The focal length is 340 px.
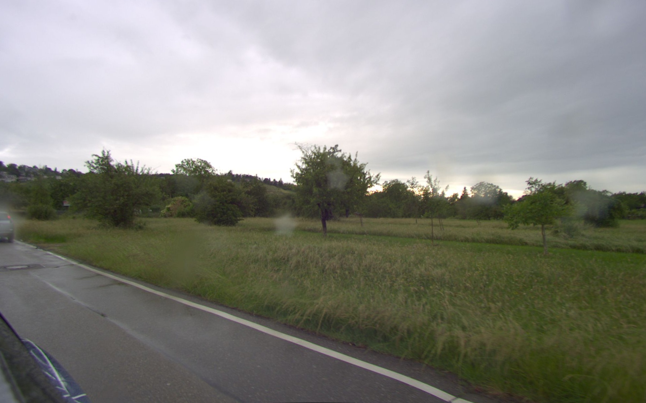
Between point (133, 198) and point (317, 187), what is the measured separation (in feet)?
42.2

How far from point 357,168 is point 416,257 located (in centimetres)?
1119

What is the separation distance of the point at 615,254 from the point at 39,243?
88.3 feet

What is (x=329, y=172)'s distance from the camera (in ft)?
67.3

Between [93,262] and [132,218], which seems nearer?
[93,262]

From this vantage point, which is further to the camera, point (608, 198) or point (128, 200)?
point (608, 198)

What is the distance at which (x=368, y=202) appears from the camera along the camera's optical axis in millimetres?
22889

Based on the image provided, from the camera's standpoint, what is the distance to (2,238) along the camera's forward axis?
16276 mm

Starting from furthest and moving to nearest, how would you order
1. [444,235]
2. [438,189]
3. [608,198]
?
[608,198]
[444,235]
[438,189]

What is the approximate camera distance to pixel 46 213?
3525 cm

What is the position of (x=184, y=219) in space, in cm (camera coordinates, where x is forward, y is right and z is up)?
(4832, -1928, -273)

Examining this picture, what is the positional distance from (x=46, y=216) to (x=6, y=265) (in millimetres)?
31359

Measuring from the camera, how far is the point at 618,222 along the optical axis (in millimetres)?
35394

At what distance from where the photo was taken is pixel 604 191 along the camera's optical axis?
37827mm

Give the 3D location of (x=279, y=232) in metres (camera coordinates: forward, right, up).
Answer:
(30.01, -3.49, -2.76)

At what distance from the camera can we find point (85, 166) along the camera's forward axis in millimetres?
22870

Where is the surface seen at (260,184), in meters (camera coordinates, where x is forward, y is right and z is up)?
(67.91, -11.70, 3.17)

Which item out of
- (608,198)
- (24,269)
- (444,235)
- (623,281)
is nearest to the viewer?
(623,281)

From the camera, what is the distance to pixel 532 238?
20.6m

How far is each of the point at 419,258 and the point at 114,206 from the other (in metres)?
20.0

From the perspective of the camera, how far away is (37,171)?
36.1 meters

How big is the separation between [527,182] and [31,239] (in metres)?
25.1
